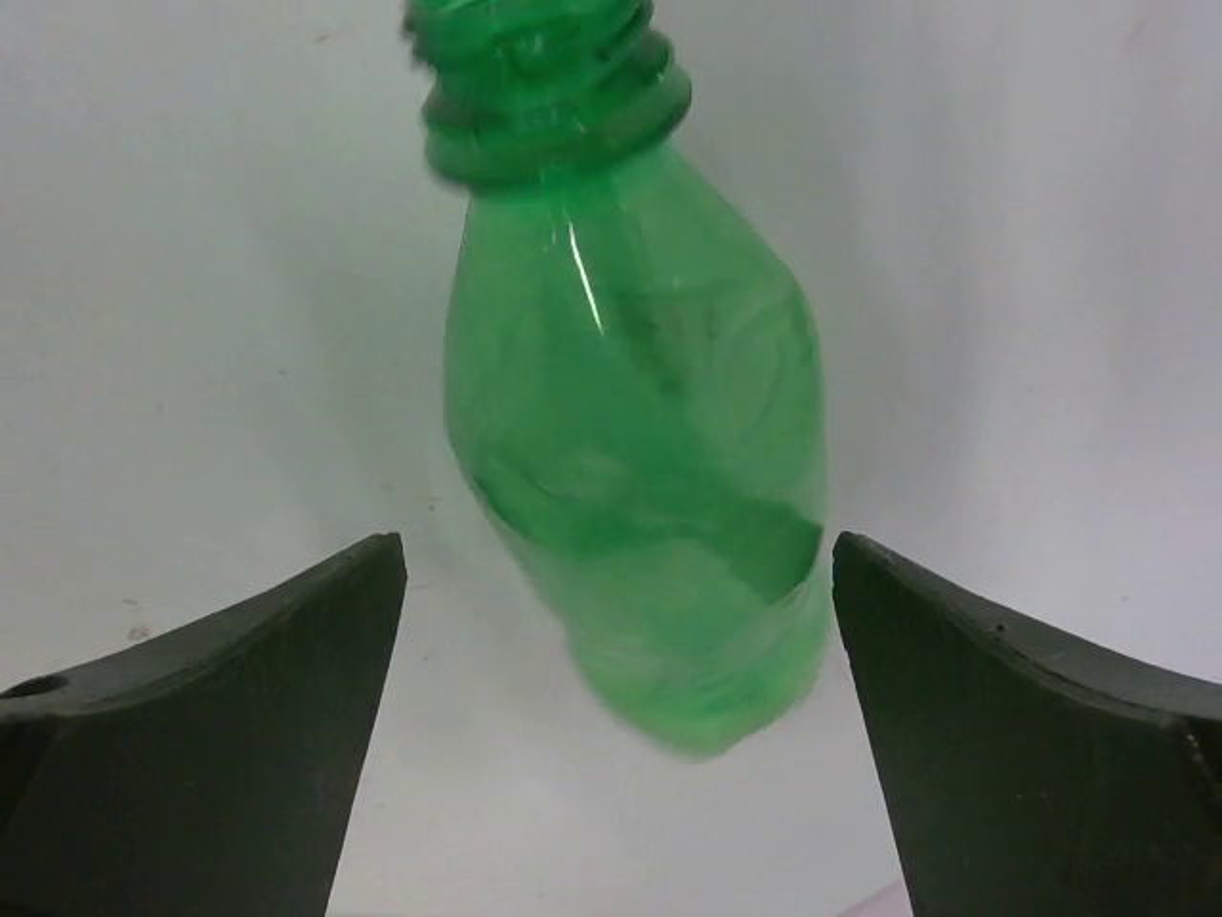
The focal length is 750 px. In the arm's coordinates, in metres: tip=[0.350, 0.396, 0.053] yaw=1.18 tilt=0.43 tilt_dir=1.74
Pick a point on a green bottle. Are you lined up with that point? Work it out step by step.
Green bottle: pixel (634, 377)
Spot straight below the gripper: (589, 502)
Error right in the picture: about 0.011 m
Error up in the picture: about 0.027 m
Picture right, in the arm's axes = (cos(yaw), sin(yaw)) = (cos(1.18), sin(1.18)) = (0.381, 0.925)
Picture up, in the arm's axes = (-sin(yaw), cos(yaw)) = (-0.925, 0.381)
Move = error right * picture right + error up * picture up = 0.011 * (0.381, 0.925) + 0.027 * (-0.925, 0.381) = (-0.021, 0.020) m
Goal = tip + move = (0.350, 0.396) + (-0.021, 0.020) = (0.329, 0.416) m
Length of the move = sqrt((-0.021)^2 + 0.020^2) = 0.029 m
Lined up (within 0.02 m)? 0.029 >= 0.02, so no
